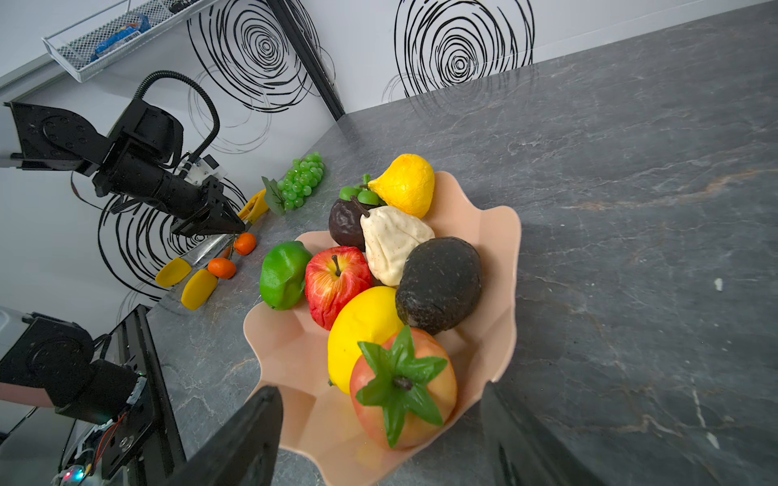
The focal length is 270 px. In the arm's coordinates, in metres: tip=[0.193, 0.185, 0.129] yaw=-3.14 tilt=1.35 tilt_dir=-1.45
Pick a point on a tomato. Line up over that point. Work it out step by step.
Tomato: pixel (419, 431)
Spot straight below the gripper: (471, 474)
Gap right in the picture ≈ -0.005 m
Gap up in the picture ≈ 0.004 m
Picture right, in the arm's axes = (cos(yaw), sin(yaw)) = (cos(-3.14), sin(-3.14)) = (-1.000, -0.002)
Picture up, in the arm's axes = (-sin(yaw), cos(yaw)) = (0.002, -1.000)
Move = gap right × picture right + gap up × picture up = -0.005 × (-1.000, -0.002) + 0.004 × (0.002, -1.000) = (0.005, -0.004) m
New position = tip + move = (0.193, 0.185) + (0.005, -0.004) = (0.198, 0.181) m
Length of the move = √(0.005² + (-0.004)²) = 0.006 m
Lined up before moving (within 0.02 m)? 0.006 < 0.02, so yes
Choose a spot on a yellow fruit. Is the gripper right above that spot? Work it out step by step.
Yellow fruit: pixel (403, 186)
Spot straight below the gripper: (471, 474)
Gap right in the picture ≈ 0.010 m (as if seen from straight overhead; perspective puts the point's pixel left of the landing spot)
Gap up in the picture ≈ 0.172 m
Picture right, in the arm's axes = (cos(yaw), sin(yaw)) = (cos(-3.14), sin(-3.14)) = (-1.000, -0.002)
Picture up, in the arm's axes = (-sin(yaw), cos(yaw)) = (0.002, -1.000)
Move = gap right × picture right + gap up × picture up = 0.010 × (-1.000, -0.002) + 0.172 × (0.002, -1.000) = (-0.010, -0.172) m
New position = tip + move = (0.193, 0.185) + (-0.010, -0.172) = (0.183, 0.013) m
Length of the move = √((-0.010)² + (-0.172)²) = 0.172 m
Lined up (within 0.02 m)? 0.172 ≥ 0.02, so no
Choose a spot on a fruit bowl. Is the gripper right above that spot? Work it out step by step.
Fruit bowl: pixel (322, 432)
Spot straight below the gripper: (471, 474)
Gap right in the picture ≈ -0.085 m
Gap up in the picture ≈ 0.021 m
Picture right, in the arm's axes = (cos(yaw), sin(yaw)) = (cos(-3.14), sin(-3.14)) = (-1.000, -0.002)
Picture up, in the arm's axes = (-sin(yaw), cos(yaw)) = (0.002, -1.000)
Move = gap right × picture right + gap up × picture up = -0.085 × (-1.000, -0.002) + 0.021 × (0.002, -1.000) = (0.085, -0.021) m
New position = tip + move = (0.193, 0.185) + (0.085, -0.021) = (0.278, 0.164) m
Length of the move = √(0.085² + (-0.021)²) = 0.088 m
Lined up (within 0.02 m)? 0.088 ≥ 0.02, so no
